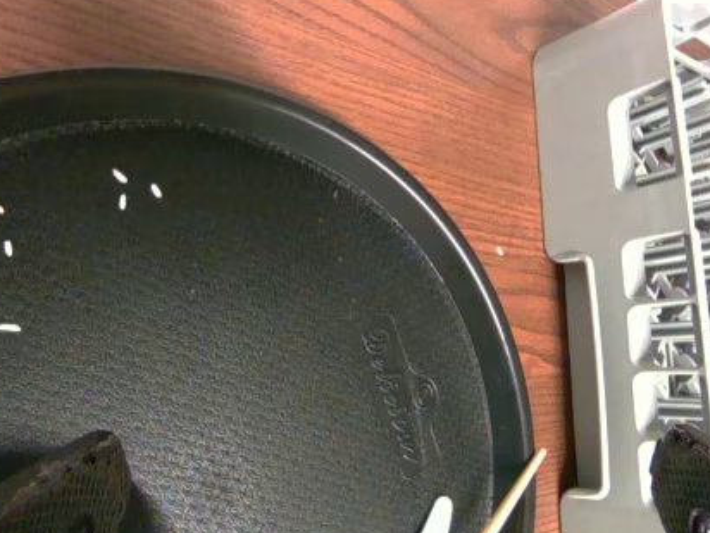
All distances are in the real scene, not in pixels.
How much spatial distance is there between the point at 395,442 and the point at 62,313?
0.167m

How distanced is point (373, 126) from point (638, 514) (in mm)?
270

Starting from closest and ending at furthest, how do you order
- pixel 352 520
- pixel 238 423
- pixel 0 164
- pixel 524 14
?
pixel 0 164 → pixel 238 423 → pixel 352 520 → pixel 524 14

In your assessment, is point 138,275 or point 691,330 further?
point 691,330

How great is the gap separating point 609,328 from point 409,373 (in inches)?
5.34

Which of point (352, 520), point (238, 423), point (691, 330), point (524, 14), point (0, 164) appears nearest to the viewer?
point (0, 164)

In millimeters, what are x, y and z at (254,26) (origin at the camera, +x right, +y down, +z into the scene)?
(-51, -123, 289)

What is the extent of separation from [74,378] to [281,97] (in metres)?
0.149

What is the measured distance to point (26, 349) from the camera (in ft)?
0.704

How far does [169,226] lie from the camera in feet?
0.814

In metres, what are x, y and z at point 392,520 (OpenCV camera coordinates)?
(0.019, 0.128, 0.284)

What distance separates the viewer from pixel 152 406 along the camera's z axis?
234 mm

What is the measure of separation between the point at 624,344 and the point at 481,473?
116mm

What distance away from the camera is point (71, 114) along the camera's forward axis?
0.746ft

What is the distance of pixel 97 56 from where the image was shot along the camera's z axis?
24.7 centimetres

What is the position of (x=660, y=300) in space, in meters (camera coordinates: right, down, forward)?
(0.178, 0.020, 0.315)

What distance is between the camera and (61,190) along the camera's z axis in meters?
0.227

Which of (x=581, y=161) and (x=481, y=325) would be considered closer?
(x=481, y=325)

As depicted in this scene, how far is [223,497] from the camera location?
243 mm

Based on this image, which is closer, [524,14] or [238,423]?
[238,423]

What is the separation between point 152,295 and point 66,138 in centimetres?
7.1

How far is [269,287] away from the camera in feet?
0.877

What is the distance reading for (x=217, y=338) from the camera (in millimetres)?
251
